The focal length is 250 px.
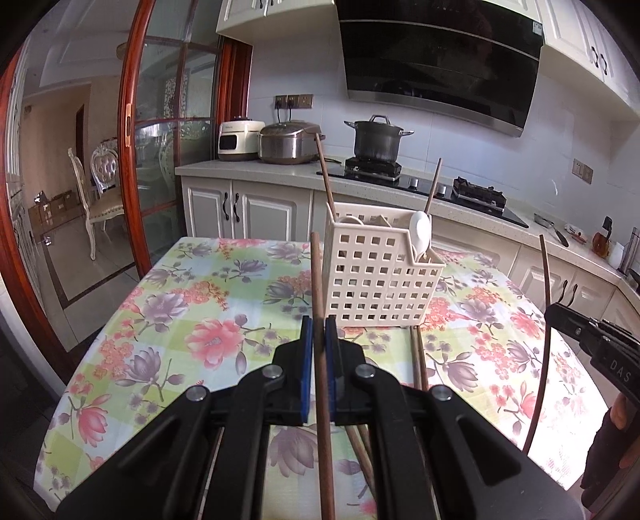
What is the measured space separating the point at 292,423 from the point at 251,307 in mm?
300

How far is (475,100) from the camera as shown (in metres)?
0.770

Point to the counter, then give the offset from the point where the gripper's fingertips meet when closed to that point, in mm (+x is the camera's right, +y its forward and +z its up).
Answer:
[270, 173], offset (-182, 737, 372)

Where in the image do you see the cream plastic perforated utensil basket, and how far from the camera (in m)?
(380, 280), 0.284 m

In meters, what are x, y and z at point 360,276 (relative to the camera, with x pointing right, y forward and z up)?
(0.047, 0.279, -0.015)

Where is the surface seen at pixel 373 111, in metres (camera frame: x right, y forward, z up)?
(0.292, 1.112, 0.810)

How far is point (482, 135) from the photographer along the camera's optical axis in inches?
36.57

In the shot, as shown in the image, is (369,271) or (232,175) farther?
(232,175)

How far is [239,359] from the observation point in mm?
263

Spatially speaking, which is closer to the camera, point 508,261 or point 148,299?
point 148,299

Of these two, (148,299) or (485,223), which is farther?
(485,223)

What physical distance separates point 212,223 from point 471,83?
1401 mm

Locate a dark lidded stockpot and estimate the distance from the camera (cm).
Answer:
(378, 138), 86.2 cm

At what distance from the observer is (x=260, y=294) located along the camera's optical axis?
14.75 inches

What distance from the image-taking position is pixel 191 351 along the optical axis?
0.259 m

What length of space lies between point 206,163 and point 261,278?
3.349 ft

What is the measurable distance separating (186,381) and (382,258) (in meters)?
0.260

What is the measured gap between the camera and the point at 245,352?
27.2 cm

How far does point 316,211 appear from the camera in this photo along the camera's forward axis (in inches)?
34.33

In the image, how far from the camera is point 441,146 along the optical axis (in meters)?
1.055

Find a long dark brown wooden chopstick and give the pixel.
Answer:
[320,320]
